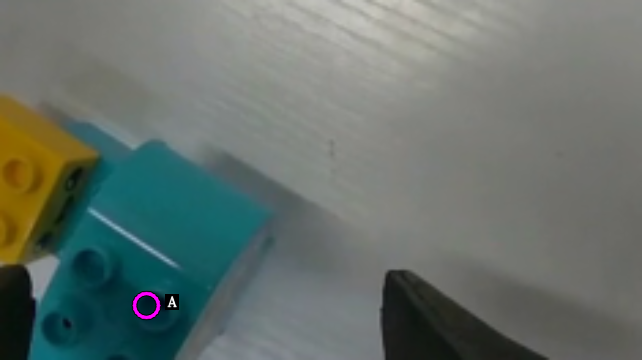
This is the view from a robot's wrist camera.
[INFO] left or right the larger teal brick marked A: Left.
